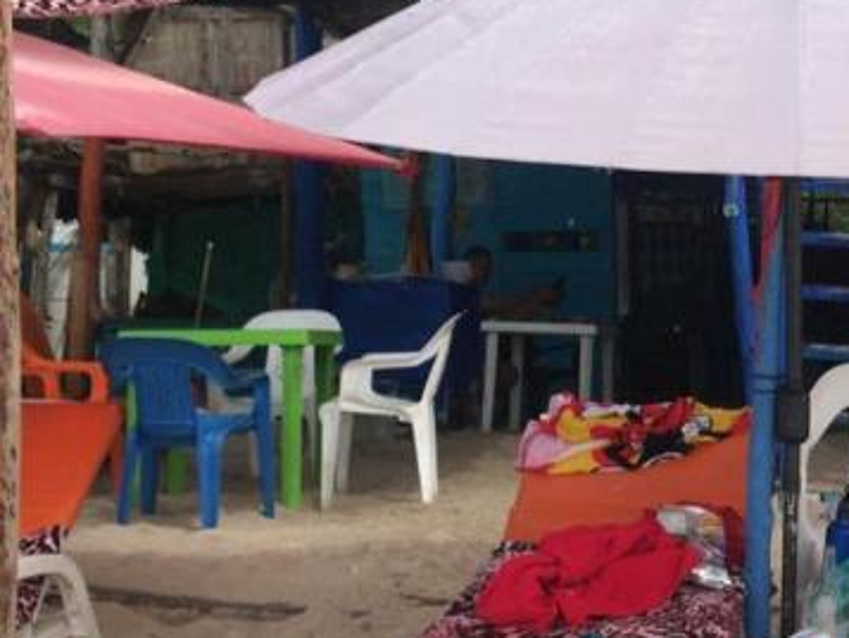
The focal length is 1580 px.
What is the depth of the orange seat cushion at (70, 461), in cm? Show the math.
Opposite edges: (66, 399), (66, 533)
True size ≈ 36.7 cm
Apparent size = 533 − 399 = 134 px
Distance = focal length × true size ÷ apparent size = 1580 × 36.7 ÷ 134 = 432.7 cm
